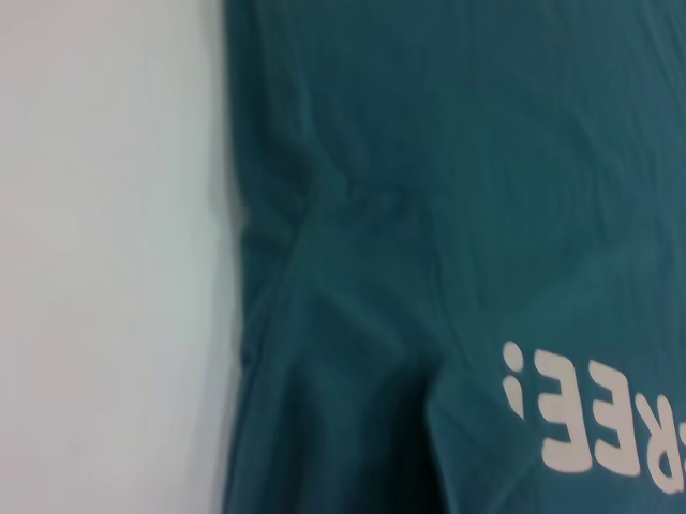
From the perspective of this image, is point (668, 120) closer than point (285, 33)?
No

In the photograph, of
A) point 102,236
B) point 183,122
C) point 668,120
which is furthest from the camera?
point 668,120

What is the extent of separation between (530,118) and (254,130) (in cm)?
19.0

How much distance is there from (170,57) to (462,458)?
0.189m

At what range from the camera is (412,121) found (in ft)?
1.021

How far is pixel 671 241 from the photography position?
42.5cm

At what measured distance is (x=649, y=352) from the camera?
364 mm

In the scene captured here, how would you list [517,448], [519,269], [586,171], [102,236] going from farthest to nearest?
[586,171]
[519,269]
[517,448]
[102,236]

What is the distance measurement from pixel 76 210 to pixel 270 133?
0.084 m

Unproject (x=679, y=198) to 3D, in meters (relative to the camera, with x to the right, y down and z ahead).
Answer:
(0.236, -0.043, 0.453)

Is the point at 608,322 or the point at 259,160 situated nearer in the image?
the point at 259,160

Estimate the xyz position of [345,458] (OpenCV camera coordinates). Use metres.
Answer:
(0.003, 0.068, 0.224)

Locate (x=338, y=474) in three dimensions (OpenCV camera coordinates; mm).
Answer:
(1, 72, 219)

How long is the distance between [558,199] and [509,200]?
44 millimetres

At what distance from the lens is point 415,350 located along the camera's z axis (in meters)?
0.261

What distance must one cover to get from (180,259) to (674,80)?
461mm

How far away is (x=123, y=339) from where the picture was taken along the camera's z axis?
0.198 metres

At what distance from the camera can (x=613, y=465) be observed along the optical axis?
31.1cm

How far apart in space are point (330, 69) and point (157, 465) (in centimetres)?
18.3

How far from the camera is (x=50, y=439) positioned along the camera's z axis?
0.582ft

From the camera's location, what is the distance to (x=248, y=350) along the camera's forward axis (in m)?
0.220

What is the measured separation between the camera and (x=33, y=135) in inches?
8.00
